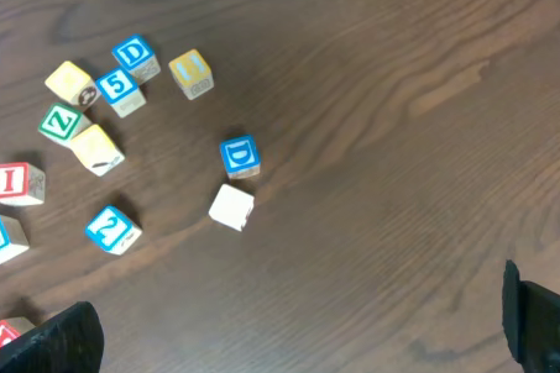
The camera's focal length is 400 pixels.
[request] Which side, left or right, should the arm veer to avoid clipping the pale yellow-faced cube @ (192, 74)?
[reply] Right.
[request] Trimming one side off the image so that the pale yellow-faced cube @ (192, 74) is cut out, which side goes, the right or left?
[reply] Left.
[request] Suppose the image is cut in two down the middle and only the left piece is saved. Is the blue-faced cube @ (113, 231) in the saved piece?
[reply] Yes.
